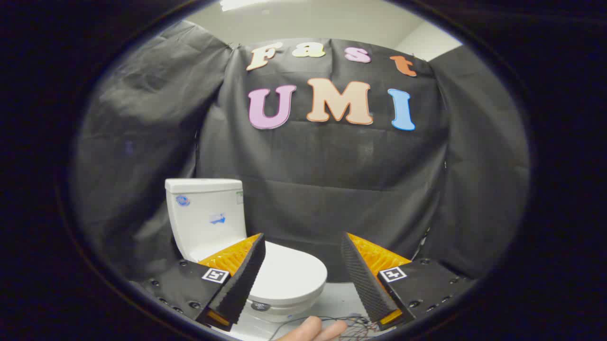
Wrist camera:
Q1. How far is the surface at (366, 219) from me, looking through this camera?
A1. Approximately 79 centimetres

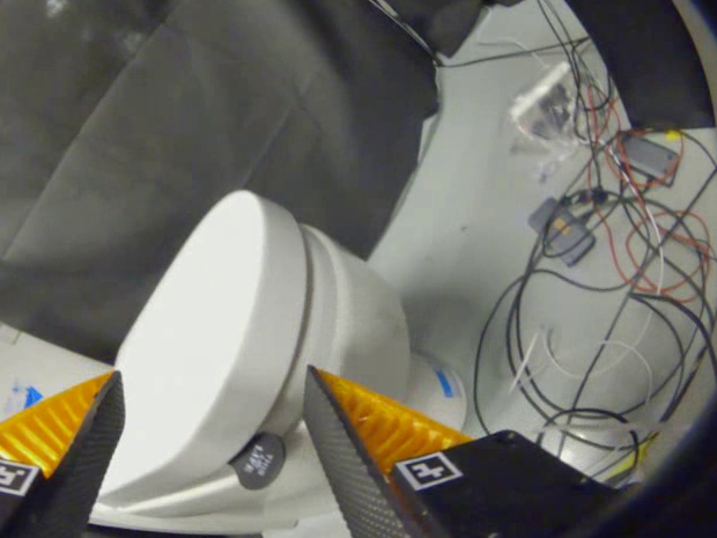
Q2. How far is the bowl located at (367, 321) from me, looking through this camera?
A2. Approximately 27 centimetres

